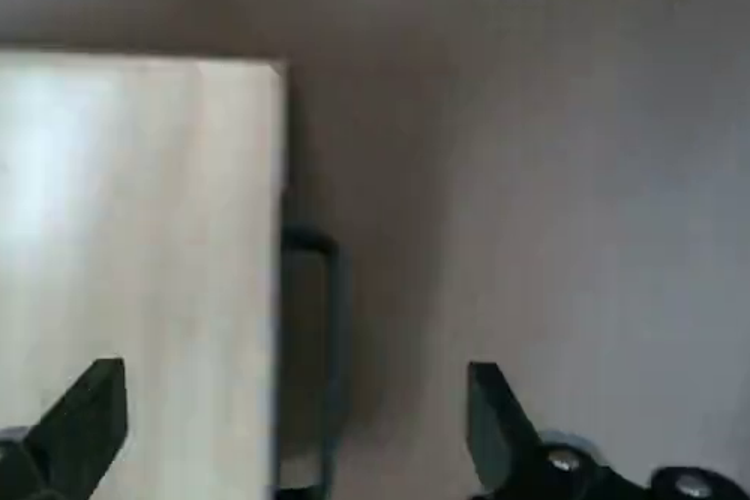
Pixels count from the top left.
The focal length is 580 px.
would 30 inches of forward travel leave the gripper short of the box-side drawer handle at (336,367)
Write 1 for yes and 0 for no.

0

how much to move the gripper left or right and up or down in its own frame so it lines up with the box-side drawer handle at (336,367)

Right: 0.3 inches, down: 5.8 inches

